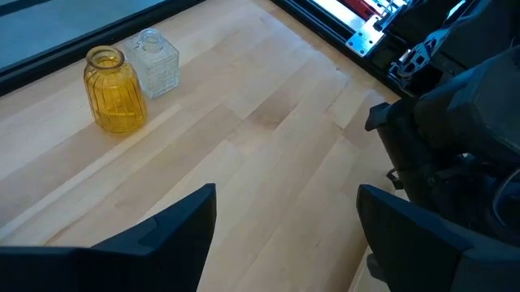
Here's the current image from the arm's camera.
Input: How far must the arm move sideways so the gripper is aligned with the amber vase? Roughly is fine.
Output: Left 185 millimeters.
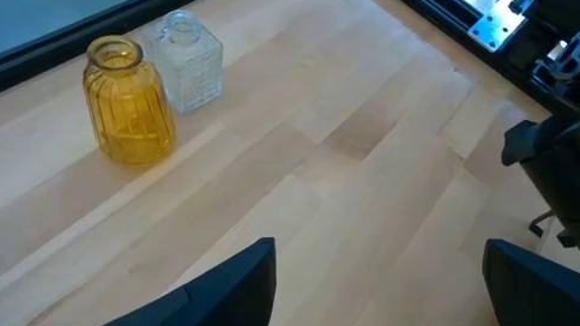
Input: How far must the arm move sideways so the gripper is aligned with the amber vase? Roughly is fine.
Output: Left 182 millimeters.
